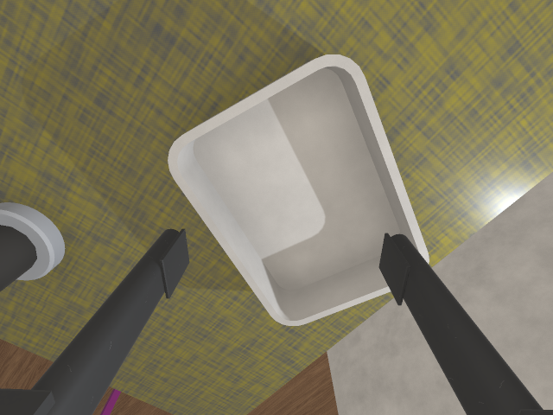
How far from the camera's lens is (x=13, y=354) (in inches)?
56.63

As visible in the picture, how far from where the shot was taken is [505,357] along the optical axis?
0.510m

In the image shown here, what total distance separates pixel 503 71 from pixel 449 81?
4.6cm

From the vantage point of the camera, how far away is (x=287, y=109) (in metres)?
0.263

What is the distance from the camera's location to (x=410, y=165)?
0.946 feet

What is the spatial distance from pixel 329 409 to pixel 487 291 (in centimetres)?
142.3

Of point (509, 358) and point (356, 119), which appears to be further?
point (509, 358)

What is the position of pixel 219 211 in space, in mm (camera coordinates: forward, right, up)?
(280, -56, -4)

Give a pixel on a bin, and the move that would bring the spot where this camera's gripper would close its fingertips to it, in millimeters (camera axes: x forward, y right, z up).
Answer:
[300, 189], offset (168, 21, 36)

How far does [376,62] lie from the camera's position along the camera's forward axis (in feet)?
0.819

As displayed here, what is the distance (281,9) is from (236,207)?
183 mm

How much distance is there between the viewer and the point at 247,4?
9.14 inches

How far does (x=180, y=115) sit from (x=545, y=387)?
2.148 ft

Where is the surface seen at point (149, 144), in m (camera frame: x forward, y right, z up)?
(0.279, -0.125, 0.061)

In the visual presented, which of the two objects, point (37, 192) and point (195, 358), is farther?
point (195, 358)

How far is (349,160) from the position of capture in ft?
0.928

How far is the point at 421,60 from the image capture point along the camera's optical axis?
24.9 centimetres

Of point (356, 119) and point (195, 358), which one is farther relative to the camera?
point (195, 358)
